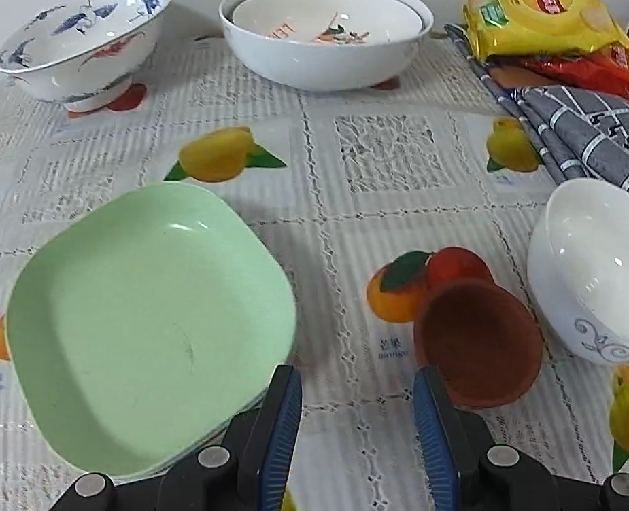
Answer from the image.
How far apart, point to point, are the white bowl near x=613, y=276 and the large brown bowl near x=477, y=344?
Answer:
12.3 cm.
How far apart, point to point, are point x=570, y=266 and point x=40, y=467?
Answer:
35.3 cm.
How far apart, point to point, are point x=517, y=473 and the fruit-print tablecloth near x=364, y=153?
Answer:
27.0 cm.
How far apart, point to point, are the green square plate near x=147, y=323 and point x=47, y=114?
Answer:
28.6 cm.
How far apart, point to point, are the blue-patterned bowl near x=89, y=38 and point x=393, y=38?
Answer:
32.7 cm.
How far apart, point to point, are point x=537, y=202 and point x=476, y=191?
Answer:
5.3 cm.
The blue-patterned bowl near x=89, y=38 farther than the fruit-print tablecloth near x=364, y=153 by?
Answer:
5.8 cm.
